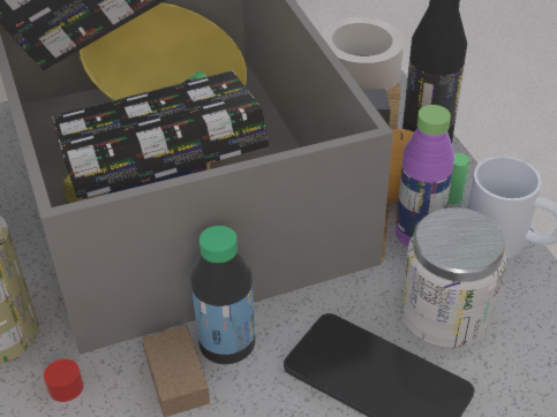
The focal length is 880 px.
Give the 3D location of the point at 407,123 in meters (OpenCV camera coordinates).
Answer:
(0.146, -0.096, 0.994)

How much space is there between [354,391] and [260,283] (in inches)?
5.57

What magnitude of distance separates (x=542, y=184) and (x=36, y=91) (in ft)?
5.419

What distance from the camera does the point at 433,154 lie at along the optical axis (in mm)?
822

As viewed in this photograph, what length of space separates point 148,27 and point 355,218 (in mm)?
359

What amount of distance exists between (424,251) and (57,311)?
351 millimetres

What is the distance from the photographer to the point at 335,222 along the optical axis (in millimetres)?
821

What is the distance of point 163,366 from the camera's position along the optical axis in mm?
771

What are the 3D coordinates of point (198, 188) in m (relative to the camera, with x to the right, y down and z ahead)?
(-0.065, -0.016, 0.734)

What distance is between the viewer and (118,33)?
99.8cm

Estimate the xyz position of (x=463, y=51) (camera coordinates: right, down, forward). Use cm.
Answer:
(19.4, -16.6, 92.0)

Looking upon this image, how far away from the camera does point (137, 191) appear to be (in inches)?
28.29

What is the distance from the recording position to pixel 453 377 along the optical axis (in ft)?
2.542

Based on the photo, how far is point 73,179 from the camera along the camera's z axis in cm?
75.5

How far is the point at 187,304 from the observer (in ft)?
2.697

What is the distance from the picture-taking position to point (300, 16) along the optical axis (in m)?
0.910
